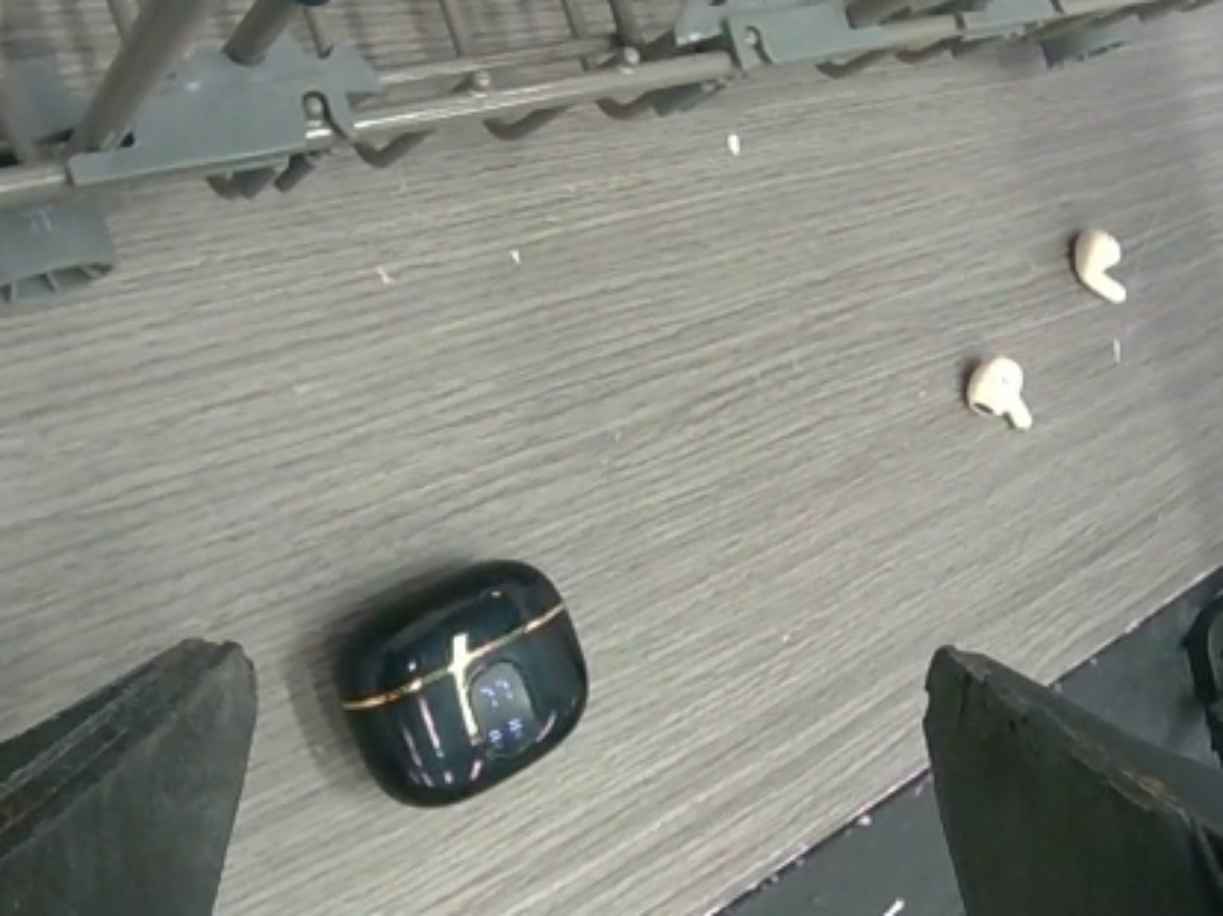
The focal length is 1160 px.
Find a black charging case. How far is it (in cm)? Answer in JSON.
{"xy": [467, 681], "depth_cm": 23.2}
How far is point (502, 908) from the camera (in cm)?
26.1
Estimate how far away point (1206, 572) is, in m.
0.447
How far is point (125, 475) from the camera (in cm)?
21.9
